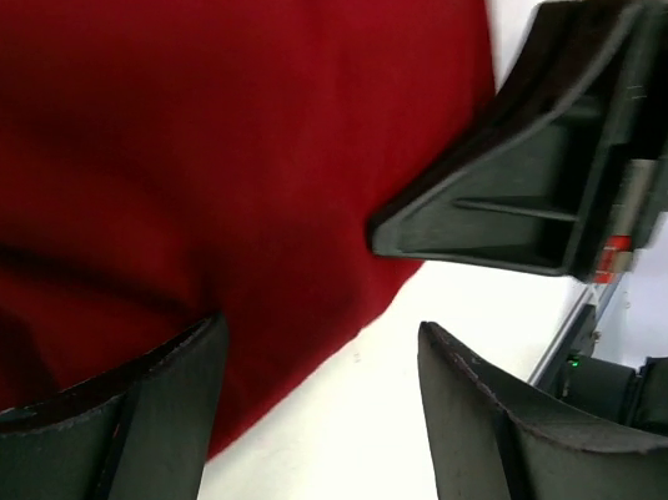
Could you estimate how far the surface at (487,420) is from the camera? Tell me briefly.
The z-distance from the camera to the surface at (487,420) is 7.7 centimetres.
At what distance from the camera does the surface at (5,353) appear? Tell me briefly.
The distance from the camera to the surface at (5,353) is 9.7 centimetres.
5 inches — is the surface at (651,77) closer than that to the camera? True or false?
False
